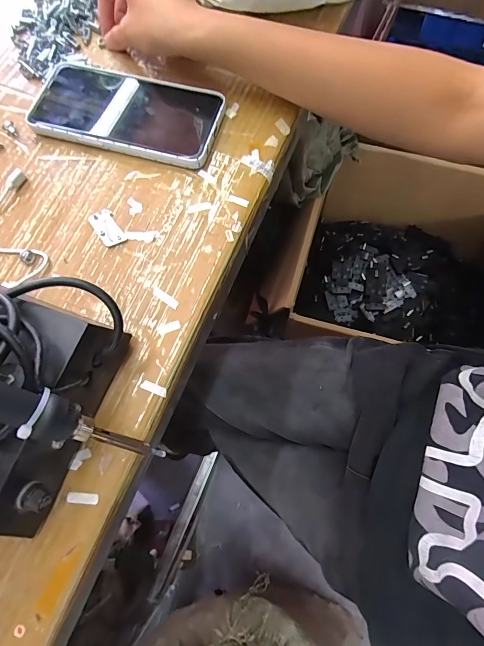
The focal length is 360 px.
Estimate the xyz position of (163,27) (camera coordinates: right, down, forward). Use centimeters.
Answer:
(-6.4, -24.0, 29.2)

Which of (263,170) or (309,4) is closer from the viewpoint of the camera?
(263,170)

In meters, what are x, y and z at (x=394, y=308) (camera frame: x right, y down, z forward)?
(0.365, -0.034, 0.859)

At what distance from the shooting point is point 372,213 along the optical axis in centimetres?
97.8

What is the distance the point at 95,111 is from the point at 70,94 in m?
0.03

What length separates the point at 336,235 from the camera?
100.7 centimetres

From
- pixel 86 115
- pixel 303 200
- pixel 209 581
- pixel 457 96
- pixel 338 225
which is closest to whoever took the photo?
pixel 457 96

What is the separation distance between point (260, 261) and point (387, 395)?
20.07 inches

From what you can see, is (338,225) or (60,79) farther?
(338,225)

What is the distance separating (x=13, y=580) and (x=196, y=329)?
192 mm

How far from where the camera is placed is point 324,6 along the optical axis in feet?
1.19

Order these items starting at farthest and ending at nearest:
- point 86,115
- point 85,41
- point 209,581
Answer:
point 209,581
point 85,41
point 86,115

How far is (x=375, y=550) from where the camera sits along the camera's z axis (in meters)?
0.35

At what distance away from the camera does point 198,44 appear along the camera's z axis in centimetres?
29.0

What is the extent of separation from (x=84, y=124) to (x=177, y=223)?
0.418 ft

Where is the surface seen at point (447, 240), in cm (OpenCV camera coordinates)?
(54.7, -21.8, 95.6)

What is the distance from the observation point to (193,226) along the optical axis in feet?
0.96

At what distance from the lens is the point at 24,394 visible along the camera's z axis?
0.18 meters

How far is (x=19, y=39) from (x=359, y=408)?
21.00 inches

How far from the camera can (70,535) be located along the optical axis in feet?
0.74

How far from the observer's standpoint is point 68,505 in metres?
0.23

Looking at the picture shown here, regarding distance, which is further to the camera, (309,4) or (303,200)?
(303,200)

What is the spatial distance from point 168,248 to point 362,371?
29.4 cm
